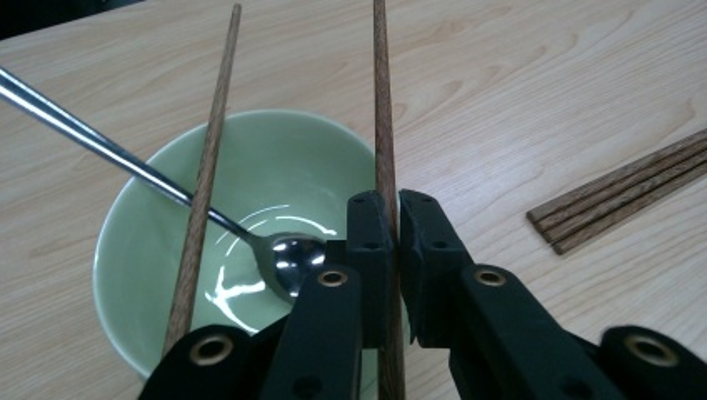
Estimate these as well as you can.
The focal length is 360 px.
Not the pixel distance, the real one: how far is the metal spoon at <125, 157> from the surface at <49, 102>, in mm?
33 mm.

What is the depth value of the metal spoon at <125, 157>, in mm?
152 mm.

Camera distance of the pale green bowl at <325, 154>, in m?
0.177 m.

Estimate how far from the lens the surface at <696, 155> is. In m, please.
0.229 m.

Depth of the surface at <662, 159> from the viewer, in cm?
22.9 cm.

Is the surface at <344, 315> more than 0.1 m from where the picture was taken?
No.

